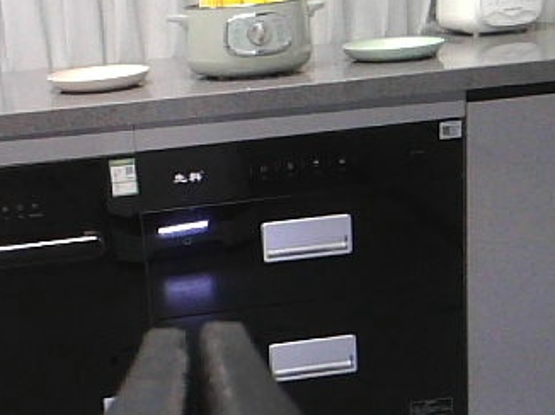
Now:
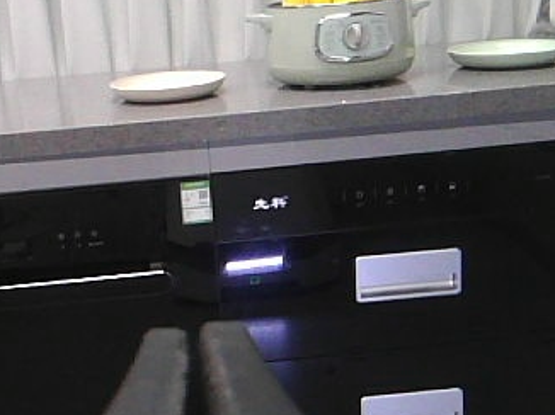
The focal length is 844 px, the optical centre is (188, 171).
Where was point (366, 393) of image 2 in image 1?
[274, 341]
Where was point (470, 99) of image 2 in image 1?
[354, 86]
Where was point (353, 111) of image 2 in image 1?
[257, 97]
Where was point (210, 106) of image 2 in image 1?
[135, 94]
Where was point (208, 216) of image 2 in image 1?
[134, 189]
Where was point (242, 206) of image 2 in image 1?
[163, 180]
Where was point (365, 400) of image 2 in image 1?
[273, 347]
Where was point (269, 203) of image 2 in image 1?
[187, 177]
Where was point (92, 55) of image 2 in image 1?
[31, 52]
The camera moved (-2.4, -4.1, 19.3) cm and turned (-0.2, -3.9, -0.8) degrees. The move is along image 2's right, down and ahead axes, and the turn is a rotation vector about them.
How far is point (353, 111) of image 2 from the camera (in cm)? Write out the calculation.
In image 1: (257, 97)
Lens distortion: small
Without the rotation = (257, 97) rotated by (0.2, 3.9, 0.8) degrees = (316, 95)
Shift in x = 316 - 353 = -37 px
Pixels from centre = 316 - 188 = 128 px
Depth = (focal length × move right - pixels from centre × move ahead) / shift = (844 × (-2.4) - 128 × 19.3) / (-37) = (-2025.6 - 2470.4) / (-37) = -4496 / (-37) = 121.5 cm
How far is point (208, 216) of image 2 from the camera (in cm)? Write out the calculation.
In image 1: (134, 189)
Lens distortion: small
Without the rotation = (134, 189) rotated by (0.2, 3.9, 0.8) degrees = (191, 186)
Shift in y = 186 - 216 = -30 px
Pixels from centre = 186 - 171 = 15 px
Depth = (focal length × move down - pixels from centre × move ahead) / shift = (844 × (-4.1) - 15 × 19.3) / (-30) = (-3460.4 - 289.5) / (-30) = -3749.9 / (-30) = 125.0 cm
